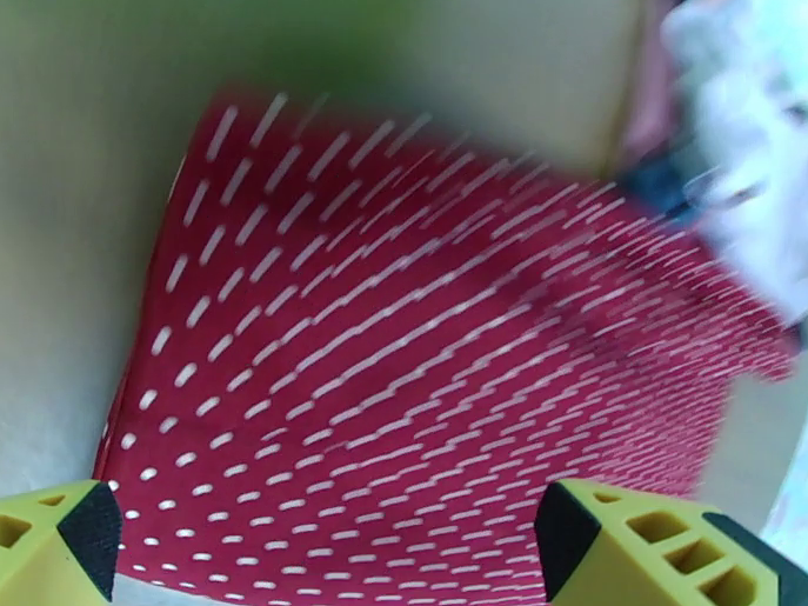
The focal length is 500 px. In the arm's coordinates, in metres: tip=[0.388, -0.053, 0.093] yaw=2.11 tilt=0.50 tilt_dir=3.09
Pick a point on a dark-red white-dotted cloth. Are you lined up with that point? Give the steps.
Dark-red white-dotted cloth: at (398, 331)
Spot straight below the gripper: (271, 387)
Gap right in the image ≈ 0.047 m
Gap up in the image ≈ 0.017 m
Image right, in the arm's axes = (cos(yaw), sin(yaw)) = (cos(2.11), sin(2.11)) = (-0.513, 0.858)
Image up, in the arm's axes = (-sin(yaw), cos(yaw)) = (-0.858, -0.513)
Move = gap right * image right + gap up * image up = 0.047 * (-0.513, 0.858) + 0.017 * (-0.858, -0.513) = (-0.039, 0.032) m
Target = tip + move = (0.388, -0.053) + (-0.039, 0.032) = (0.349, -0.021) m
Distance to move = sqrt((-0.039)^2 + 0.032^2) = 0.050 m
Lined up (within 0.02 m)? 0.050 >= 0.02, so no
